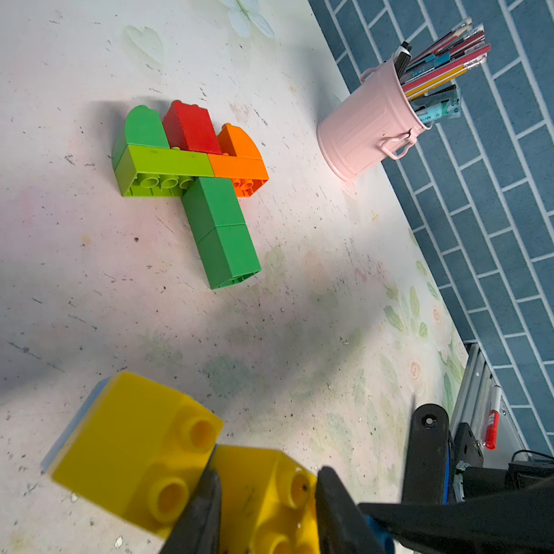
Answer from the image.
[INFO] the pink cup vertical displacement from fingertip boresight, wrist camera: 94 millimetres up
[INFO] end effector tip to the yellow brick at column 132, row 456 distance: 41 millimetres
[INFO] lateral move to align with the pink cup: 129 millimetres to the right
